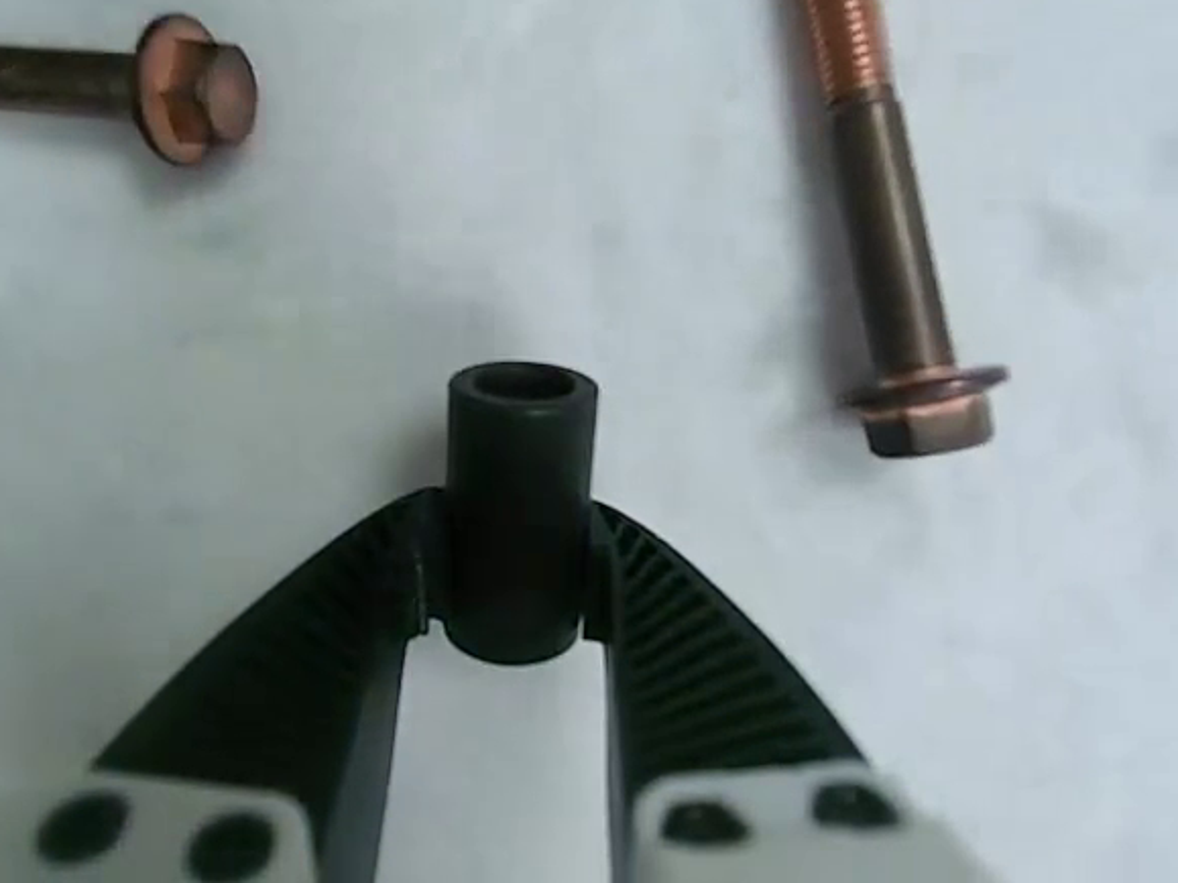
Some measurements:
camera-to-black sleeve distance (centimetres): 12
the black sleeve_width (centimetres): 2
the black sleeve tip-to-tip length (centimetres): 4
